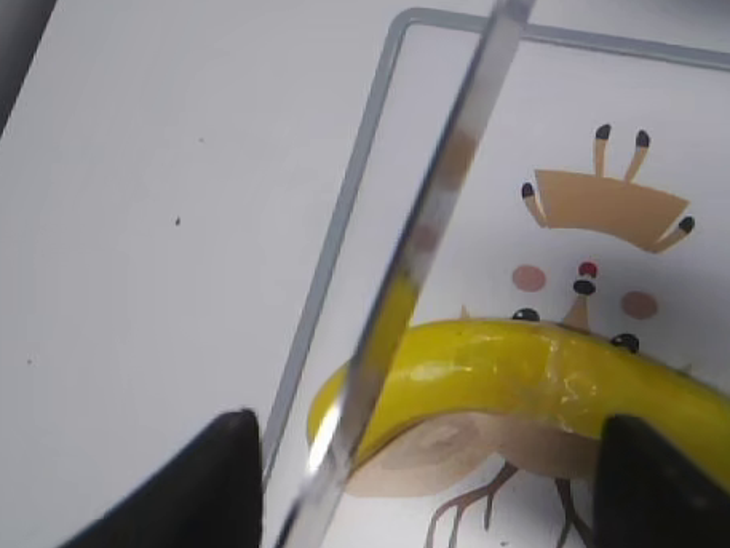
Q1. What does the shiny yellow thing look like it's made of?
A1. Probably glossy plastic.

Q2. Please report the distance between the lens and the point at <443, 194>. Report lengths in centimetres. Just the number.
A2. 31

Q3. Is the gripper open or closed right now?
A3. It looks open.

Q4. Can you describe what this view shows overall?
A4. A shiny, curved yellow object lies on a white board printed with an upside-down cartoon deer and edged with a grey line. The board sits on a plain white surface with a few dark specks. Blurry dark gripper tips show at the bottom, and a blurry pale strip runs diagonally across the view.

